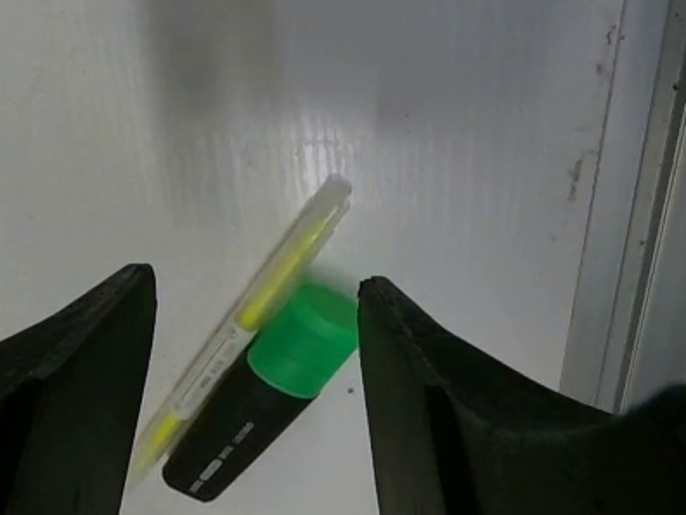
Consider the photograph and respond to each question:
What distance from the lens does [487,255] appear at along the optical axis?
0.20 metres

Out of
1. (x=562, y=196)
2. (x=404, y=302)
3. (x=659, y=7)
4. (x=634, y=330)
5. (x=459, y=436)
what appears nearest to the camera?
(x=459, y=436)

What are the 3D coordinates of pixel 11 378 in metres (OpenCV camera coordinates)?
(-0.042, 0.015, 0.083)

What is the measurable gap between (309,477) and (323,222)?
0.366ft

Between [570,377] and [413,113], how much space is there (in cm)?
10.6

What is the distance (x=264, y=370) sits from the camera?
0.21 meters

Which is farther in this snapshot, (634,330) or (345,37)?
(634,330)

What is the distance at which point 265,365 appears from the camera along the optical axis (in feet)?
0.70

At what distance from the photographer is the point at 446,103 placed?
0.18 meters

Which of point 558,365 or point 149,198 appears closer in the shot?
point 149,198

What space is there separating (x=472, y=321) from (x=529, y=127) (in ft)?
0.21

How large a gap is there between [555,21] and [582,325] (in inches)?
3.76

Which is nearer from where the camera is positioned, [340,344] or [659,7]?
[659,7]

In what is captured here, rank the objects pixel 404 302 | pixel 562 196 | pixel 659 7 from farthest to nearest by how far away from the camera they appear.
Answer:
pixel 562 196 > pixel 659 7 > pixel 404 302

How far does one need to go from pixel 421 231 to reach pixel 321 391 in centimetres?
7.1

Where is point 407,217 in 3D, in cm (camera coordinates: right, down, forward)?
(1.8, -1.2, 19.7)

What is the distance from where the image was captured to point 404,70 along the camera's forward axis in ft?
0.57

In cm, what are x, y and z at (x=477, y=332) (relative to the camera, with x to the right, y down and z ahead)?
(4.1, 2.3, 22.0)

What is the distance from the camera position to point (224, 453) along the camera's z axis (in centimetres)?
23.6

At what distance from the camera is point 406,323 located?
112 millimetres

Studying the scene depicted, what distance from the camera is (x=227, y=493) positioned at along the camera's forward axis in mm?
268

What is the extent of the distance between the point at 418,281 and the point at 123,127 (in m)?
0.10

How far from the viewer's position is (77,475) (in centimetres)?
9.6
